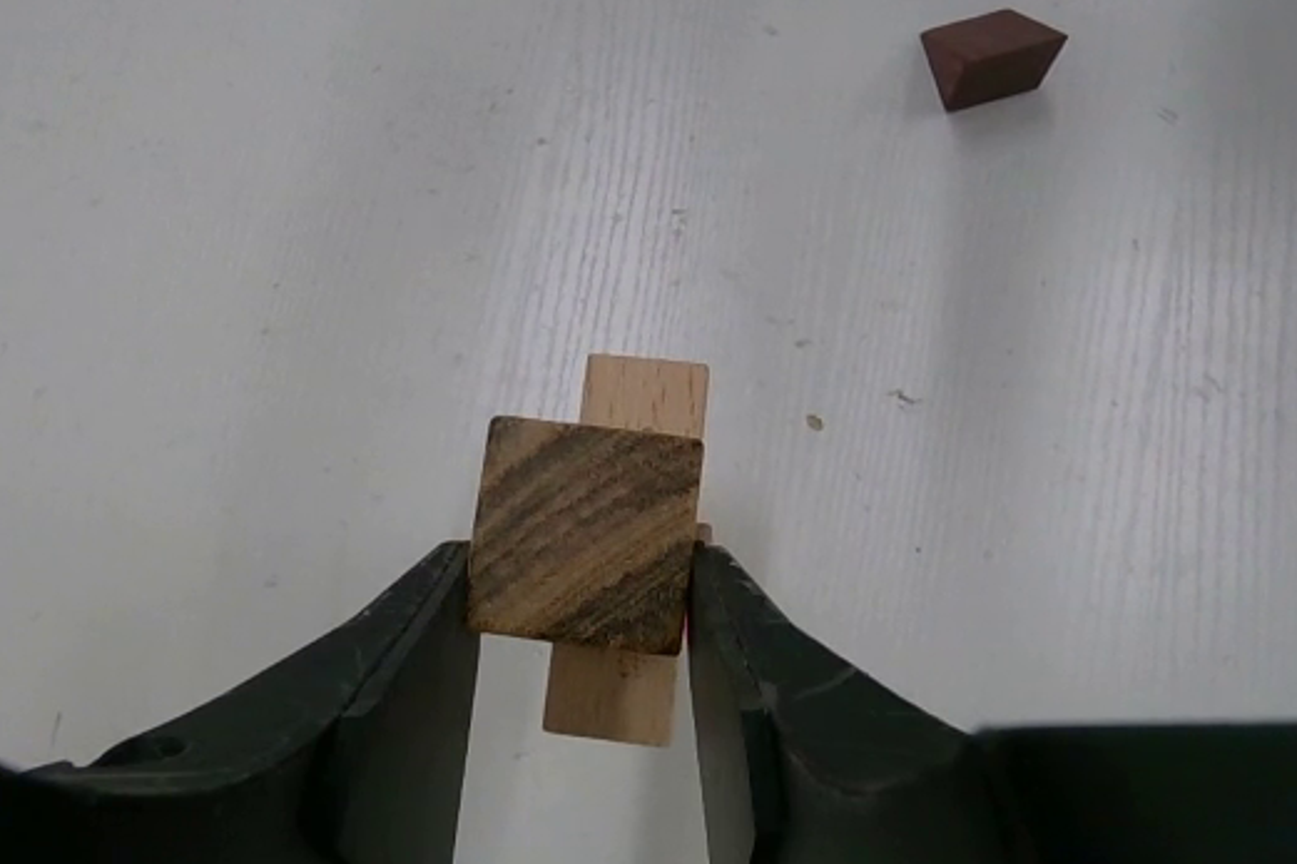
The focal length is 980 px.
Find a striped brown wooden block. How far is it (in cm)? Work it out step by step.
Position in the image: (586, 529)
Endpoints: (477, 520), (692, 549)
Apparent size = sqrt((692 - 477)^2 + (549 - 520)^2) = 217 px
Physical size: about 2.9 cm
Depth = focal length * physical size / apparent size = 980 * 2.9 / 217 = 13.1 cm
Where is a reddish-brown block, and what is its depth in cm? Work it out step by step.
Position in the image: (994, 56)
Endpoints: (987, 16), (1009, 96)
Apparent size = sqrt((1009 - 987)^2 + (96 - 16)^2) = 83 px
Physical size: about 2.5 cm
Depth = focal length * physical size / apparent size = 980 * 2.5 / 83 = 29.5 cm
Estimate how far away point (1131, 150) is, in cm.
29.3
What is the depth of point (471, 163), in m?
0.32
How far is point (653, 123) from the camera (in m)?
0.31
